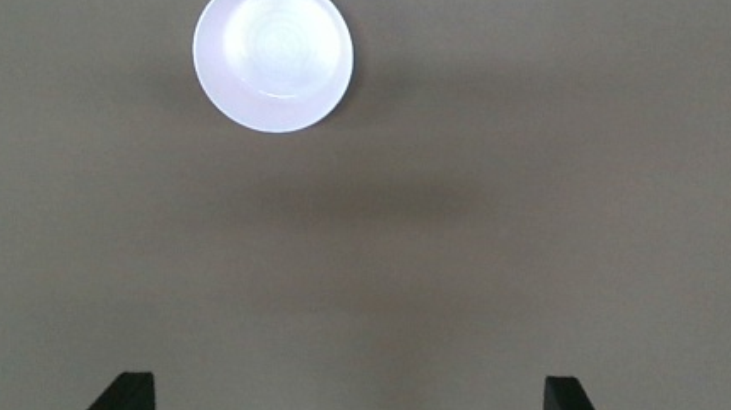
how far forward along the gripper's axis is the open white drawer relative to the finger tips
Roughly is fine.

I can't find the open white drawer in this picture.

How far forward must the end effector still travel before its fingertips draw level with the pink bowl? Roughly is fine.

38 centimetres.

